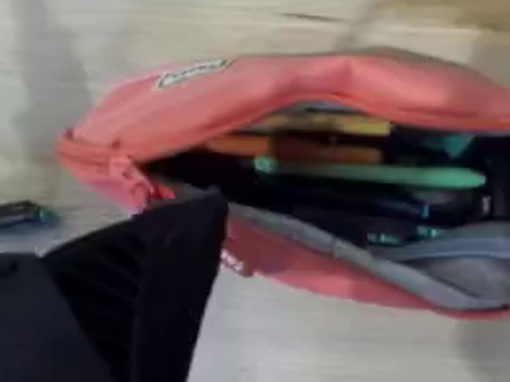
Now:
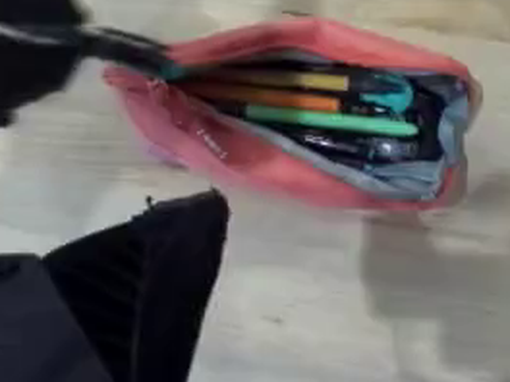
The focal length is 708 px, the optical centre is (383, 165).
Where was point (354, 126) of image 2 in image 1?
[399, 180]
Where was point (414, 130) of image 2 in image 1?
[480, 180]
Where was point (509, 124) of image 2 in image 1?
out of view
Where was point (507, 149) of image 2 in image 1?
out of view
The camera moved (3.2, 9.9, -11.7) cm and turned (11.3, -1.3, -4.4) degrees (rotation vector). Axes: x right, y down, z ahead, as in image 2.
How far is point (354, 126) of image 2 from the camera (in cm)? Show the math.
In image 1: (399, 180)
Lens distortion: small
With the camera's turn undone = (399, 180) rotated by (-11.3, 1.3, 4.4) degrees = (409, 324)
Disparity in y = 324 - 126 = 198 px
Pixels from centre = 324 - 165 = 159 px
Depth = (focal length * move down - pixels from centre * move ahead) / disparity = (708 * 9.9 - 159 * (-11.7)) / 198 = (7009.2 - (-1860.3)) / 198 = 8869.5 / 198 = 44.8 cm
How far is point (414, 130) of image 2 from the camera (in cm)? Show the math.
In image 1: (480, 180)
Lens distortion: small
With the camera's turn undone = (480, 180) rotated by (-11.3, 1.3, 4.4) degrees = (492, 331)
Disparity in y = 331 - 130 = 201 px
Pixels from centre = 331 - 165 = 166 px
Depth = (focal length * move down - pixels from centre * move ahead) / disparity = (708 * 9.9 - 166 * (-11.7)) / 201 = (7009.2 - (-1942.2)) / 201 = 8951.4 / 201 = 44.5 cm
